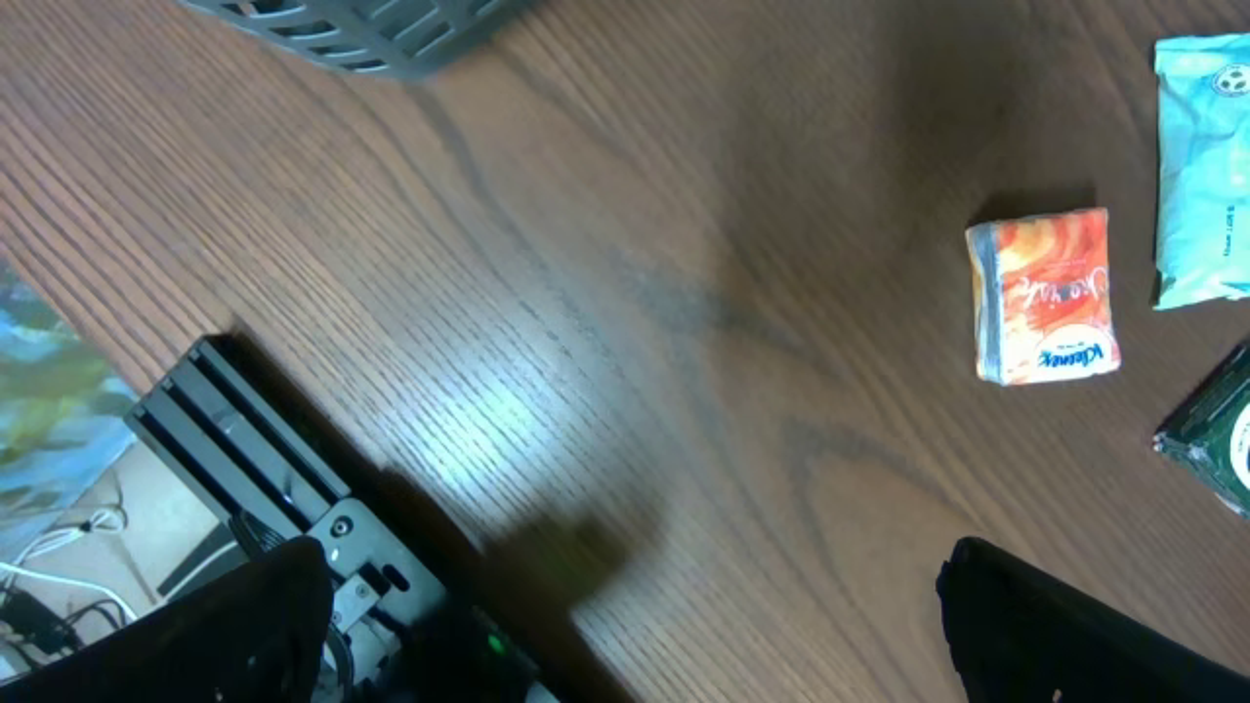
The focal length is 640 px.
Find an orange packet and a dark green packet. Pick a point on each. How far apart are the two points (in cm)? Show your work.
Orange packet: pixel (1040, 254), depth ~ 26.9 cm
Dark green packet: pixel (1204, 430), depth ~ 28.7 cm
Gap across the image ~ 11.7 cm
Depth gap = 28.7 - 26.9 = 1.8 cm
Total distance = sqrt(gap across the image**2 + depth gap**2) = sqrt(11.7**2 + 1.8**2) = 11.8 cm
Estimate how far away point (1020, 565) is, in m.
0.08
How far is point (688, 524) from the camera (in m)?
0.32
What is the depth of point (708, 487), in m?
0.32
